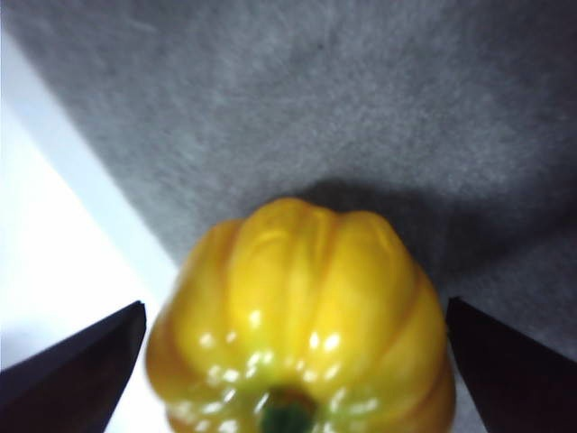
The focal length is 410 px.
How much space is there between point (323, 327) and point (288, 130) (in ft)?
0.21

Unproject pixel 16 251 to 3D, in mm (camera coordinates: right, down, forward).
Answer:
(-114, 15, 167)

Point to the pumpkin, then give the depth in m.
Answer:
[302,316], 0.086 m

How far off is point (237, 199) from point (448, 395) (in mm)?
84

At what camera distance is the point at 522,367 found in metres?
0.09

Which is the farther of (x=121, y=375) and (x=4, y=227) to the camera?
(x=4, y=227)

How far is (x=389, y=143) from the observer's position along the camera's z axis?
0.395 ft

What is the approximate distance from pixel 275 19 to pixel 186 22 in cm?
2.8

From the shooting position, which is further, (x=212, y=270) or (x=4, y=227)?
(x=4, y=227)

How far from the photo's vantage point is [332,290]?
0.09 m

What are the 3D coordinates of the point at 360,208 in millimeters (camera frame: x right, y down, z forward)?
(21, -2, 129)

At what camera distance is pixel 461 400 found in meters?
0.14

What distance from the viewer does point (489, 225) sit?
0.400ft

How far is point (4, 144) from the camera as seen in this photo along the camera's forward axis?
151 mm

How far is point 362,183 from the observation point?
12.6cm

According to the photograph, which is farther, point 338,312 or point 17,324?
point 17,324

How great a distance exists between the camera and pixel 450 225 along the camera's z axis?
0.408ft
